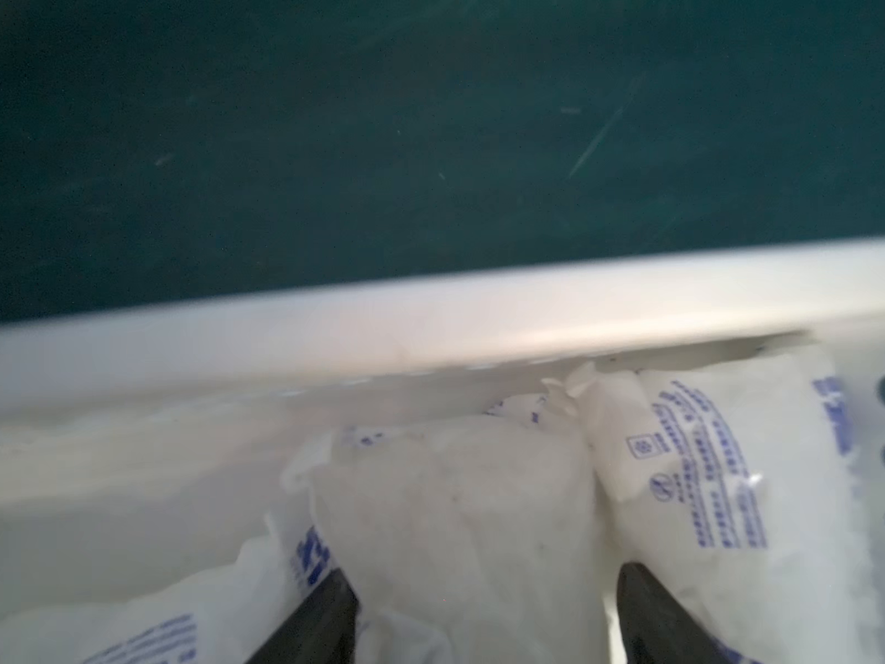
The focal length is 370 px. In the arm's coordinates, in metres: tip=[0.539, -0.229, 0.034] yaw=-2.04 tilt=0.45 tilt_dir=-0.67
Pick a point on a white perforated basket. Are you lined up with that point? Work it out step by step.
White perforated basket: at (165, 476)
Going straight down, the gripper lands at: (489, 537)
Gap right in the picture ~ -0.086 m
Gap up in the picture ~ 0.020 m
Picture right, in the arm's axes = (cos(yaw), sin(yaw)) = (cos(-2.04), sin(-2.04)) = (-0.452, -0.892)
Picture up, in the arm's axes = (-sin(yaw), cos(yaw)) = (0.892, -0.452)
Move = gap right * picture right + gap up * picture up = -0.086 * (-0.452, -0.892) + 0.020 * (0.892, -0.452) = (0.057, 0.068) m
New position = tip + move = (0.539, -0.229) + (0.057, 0.068) = (0.596, -0.161) m
Length of the move = sqrt(0.057**2 + 0.068**2) = 0.089 m
Lined up (within 0.02 m)? 0.089 >= 0.02, so no
